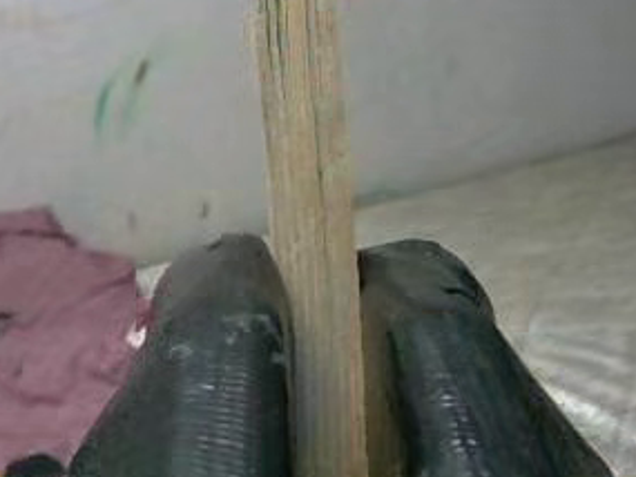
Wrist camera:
Query: What distance is there between the surface at (541, 417) and the surface at (425, 413)?
Result: I get 0.8 cm.
Query: Check: the surface at (541, 417) nearer than 9 cm to camera?
Result: yep
Query: I need to know which of the surface at (277, 52) and the surface at (50, 373) is farther from the camera.
Result: It's the surface at (50, 373).
Query: Which is nearer to the camera, would you say: the surface at (425, 413) or the surface at (579, 388)?
Result: The surface at (425, 413), it seems.
Query: Camera-to-surface at (329, 275) range?
Result: Close to 7.9 cm.
Query: From this vantage point, how far off is the surface at (119, 402)?
Result: 6.9 cm from the camera.
